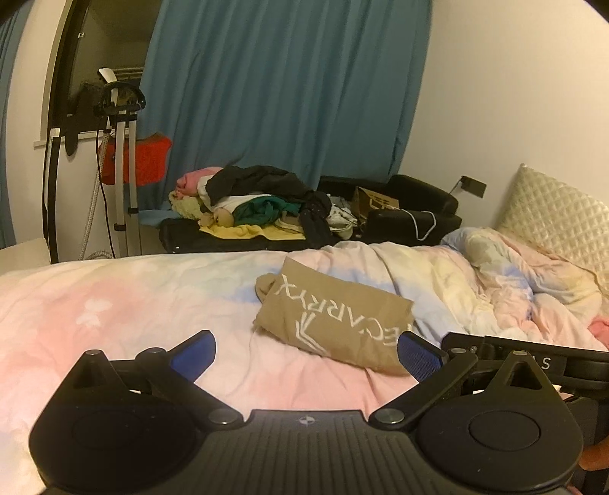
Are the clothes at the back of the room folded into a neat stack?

No, they are in a loose, messy heap.

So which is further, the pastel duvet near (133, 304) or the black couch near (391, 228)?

Farther: the black couch

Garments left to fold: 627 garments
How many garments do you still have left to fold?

I have 627 garments left to fold.

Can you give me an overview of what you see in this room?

I'm looking across a bed with soft pink and pastel bedding, with a brown bag with white printing lying on it. Behind the bed, a heap of clothes sits on black furniture in front of a blue curtain. My black gripper with blue pads is in the foreground, and part of a second device is at the right.

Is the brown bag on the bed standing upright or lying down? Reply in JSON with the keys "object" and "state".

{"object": "brown bag", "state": "lying down"}

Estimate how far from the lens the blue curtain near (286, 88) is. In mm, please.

1363 mm.

